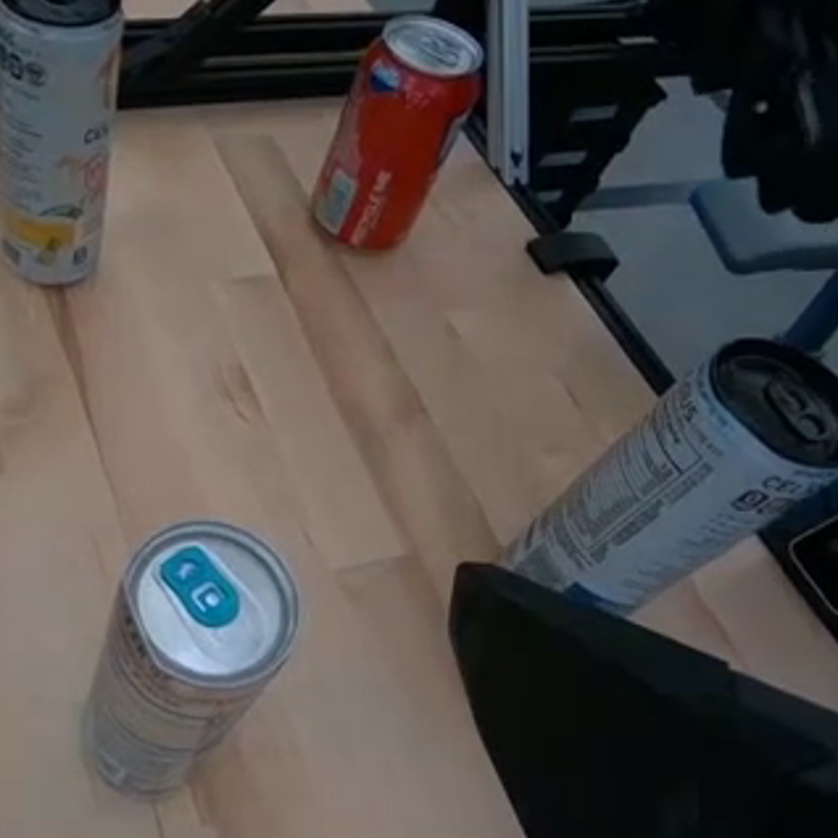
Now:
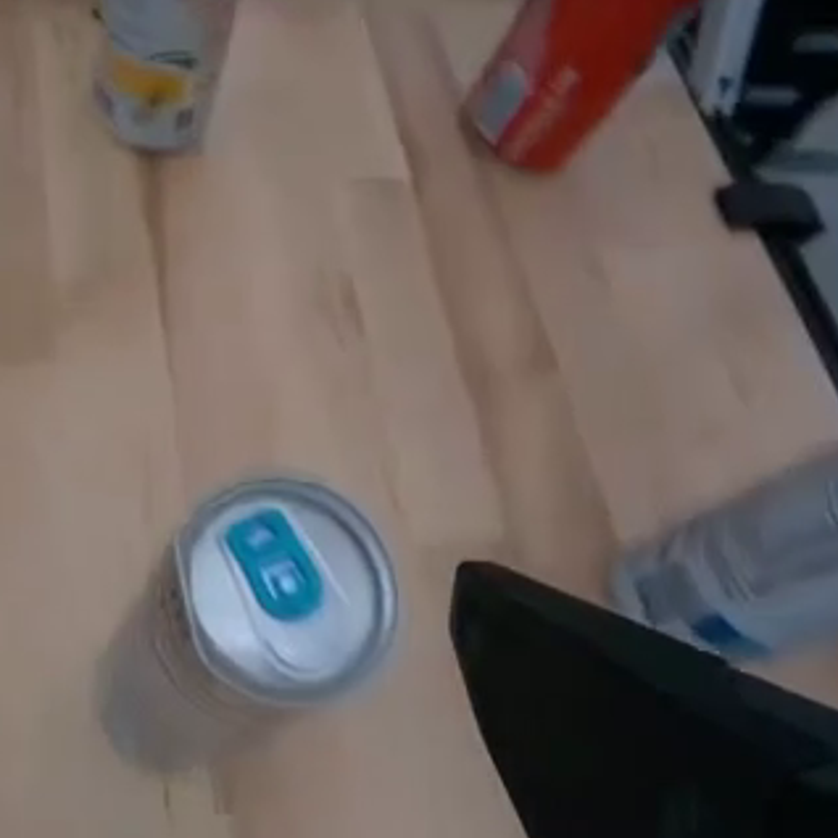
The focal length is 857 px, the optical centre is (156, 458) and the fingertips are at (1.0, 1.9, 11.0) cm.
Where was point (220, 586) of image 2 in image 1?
[161, 609]
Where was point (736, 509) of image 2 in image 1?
[568, 496]
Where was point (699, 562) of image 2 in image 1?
[553, 544]
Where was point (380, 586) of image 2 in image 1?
[282, 589]
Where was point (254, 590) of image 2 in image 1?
[187, 608]
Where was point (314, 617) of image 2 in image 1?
[236, 620]
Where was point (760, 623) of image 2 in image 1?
[610, 584]
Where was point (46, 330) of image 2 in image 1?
out of view
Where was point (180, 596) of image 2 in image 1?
[133, 622]
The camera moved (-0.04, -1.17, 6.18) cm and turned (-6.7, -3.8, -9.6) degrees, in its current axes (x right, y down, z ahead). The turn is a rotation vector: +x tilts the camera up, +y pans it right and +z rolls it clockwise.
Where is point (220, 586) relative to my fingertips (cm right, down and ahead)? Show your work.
Match in image 1: (161, 609)
Lens distortion: small
Without the rotation = (161, 609) rotated by (6.7, 3.8, 9.6) degrees = (201, 511)
Disparity in y = 511 − 586 = -75 px
Pixels from centre = 511 − 458 = 53 px
Depth = (focal length × move down − pixels from centre × move ahead) ÷ disparity = (857 × (-1.17) − 53 × 6.18) ÷ (-75) = (-1002.69 − 327.54) ÷ (-75) = -1330.23 ÷ (-75) = 17.7 cm
Right of the camera = (x − centre x) × depth ÷ focal length = (220 − 156) × 17.7 ÷ 857 = 1.3 cm
Down from the camera = (y − centre y) × depth ÷ focal length = (586 − 458) × 17.7 ÷ 857 = 2.6 cm
From the fingertips = (right, down, depth) − fingertips = (1.3, 2.6, 17.7) − (1.0, 1.9, 11.0) = (0.3, 0.7, 6.7) cm
Between the fingers? no
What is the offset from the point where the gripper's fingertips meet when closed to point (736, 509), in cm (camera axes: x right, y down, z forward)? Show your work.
Match in image 1: (568, 496)
Lens distortion: small
Without the rotation = (568, 496) rotated by (6.7, 3.8, 9.6) degrees = (635, 471)
Disparity in x = 635 − 736 = -101 px
Pixels from centre = 635 − 156 = 479 px
Depth = (focal length × move right − pixels from centre × move ahead) ÷ disparity = (857 × (-0.04) − 479 × 6.18) ÷ (-101) = (-34.28 − 2960.22) ÷ (-101) = -2994.5 ÷ (-101) = 29.6 cm
Right of the camera ≈ 20.3 cm
Down from the camera ≈ 1.8 cm
From the fingertips = (right, down, depth) − fingertips = (20.3, 1.8, 29.6) − (1.0, 1.9, 11.0) = (19.3, -0.1, 18.6) cm
Between the fingers? no
